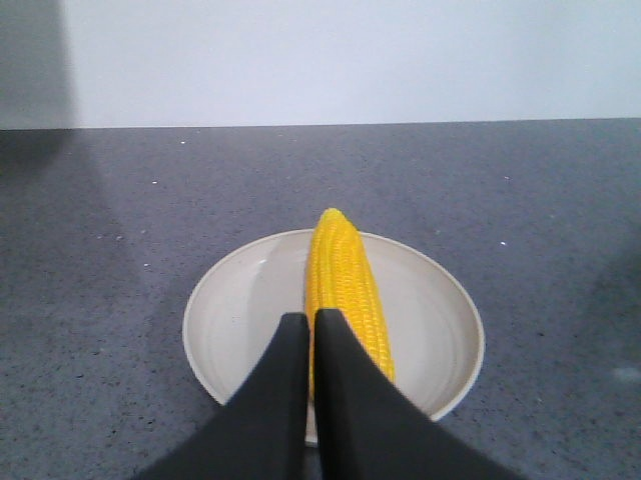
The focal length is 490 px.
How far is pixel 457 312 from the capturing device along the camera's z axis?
34.4 centimetres

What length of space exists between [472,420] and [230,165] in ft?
1.200

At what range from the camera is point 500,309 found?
36.7cm

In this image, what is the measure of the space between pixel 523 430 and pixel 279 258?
20.5 centimetres

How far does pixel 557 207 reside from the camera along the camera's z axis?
49.5 centimetres

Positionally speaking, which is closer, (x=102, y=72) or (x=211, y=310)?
(x=211, y=310)

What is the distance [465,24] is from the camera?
629 mm

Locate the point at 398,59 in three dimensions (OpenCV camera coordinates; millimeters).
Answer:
(119, -209, 642)

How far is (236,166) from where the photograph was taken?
21.60 inches

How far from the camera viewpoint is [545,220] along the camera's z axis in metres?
0.475

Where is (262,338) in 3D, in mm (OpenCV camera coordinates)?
(-29, 80, 331)

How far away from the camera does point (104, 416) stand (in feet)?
0.946

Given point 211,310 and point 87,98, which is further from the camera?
point 87,98

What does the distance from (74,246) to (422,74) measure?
1.556ft

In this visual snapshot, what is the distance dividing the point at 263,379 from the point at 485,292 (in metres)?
0.331

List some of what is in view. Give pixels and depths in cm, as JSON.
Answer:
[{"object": "cream plate", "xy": [441, 299], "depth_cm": 35.6}, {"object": "corn cob", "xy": [346, 280], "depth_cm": 33.3}]

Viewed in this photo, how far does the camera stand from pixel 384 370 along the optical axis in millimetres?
287

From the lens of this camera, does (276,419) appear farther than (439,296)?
No
